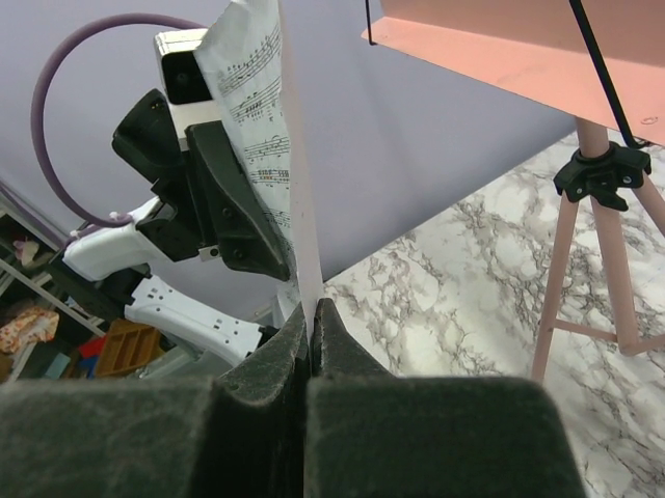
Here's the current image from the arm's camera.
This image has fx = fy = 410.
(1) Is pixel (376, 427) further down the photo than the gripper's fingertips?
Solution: yes
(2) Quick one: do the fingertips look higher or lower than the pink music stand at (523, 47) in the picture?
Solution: lower
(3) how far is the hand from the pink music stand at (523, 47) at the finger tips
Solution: 0.193 metres
